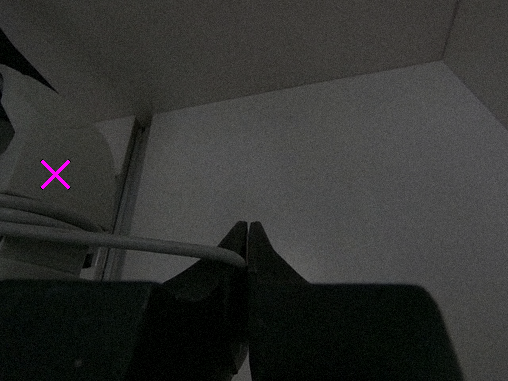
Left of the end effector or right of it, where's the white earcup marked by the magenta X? left
